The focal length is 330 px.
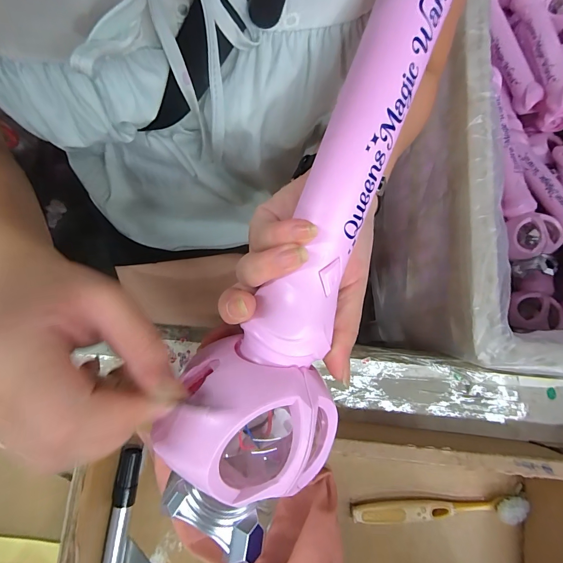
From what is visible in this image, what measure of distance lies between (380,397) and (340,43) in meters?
0.268

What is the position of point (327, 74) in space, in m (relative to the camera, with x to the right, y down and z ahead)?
(0.029, -0.131, 0.210)

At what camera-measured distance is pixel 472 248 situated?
0.284 meters

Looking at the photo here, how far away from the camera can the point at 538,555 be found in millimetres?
252

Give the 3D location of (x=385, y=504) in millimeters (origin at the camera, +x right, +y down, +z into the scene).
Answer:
(83, 179, 266)

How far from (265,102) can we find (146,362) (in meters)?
0.170

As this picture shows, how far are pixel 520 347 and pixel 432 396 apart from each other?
0.265ft

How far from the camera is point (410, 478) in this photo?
0.271 metres

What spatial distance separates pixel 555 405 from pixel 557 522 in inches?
3.68

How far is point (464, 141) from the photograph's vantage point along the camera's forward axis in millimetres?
309

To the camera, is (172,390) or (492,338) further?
(492,338)

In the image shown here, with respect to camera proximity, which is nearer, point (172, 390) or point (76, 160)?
point (172, 390)

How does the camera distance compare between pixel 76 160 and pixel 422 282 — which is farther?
pixel 422 282

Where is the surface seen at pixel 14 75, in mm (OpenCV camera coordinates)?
(-150, -116, 187)

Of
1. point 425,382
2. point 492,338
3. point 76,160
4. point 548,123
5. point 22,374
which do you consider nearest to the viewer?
point 22,374

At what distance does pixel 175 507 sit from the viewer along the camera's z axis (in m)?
0.172

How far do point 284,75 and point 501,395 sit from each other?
311 millimetres

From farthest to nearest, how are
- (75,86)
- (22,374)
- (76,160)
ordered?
1. (76,160)
2. (75,86)
3. (22,374)

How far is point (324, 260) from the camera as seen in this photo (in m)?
0.168

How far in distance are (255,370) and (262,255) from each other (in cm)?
5.7

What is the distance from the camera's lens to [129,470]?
0.261 metres

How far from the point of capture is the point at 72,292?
14.4cm

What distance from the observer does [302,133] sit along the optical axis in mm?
238
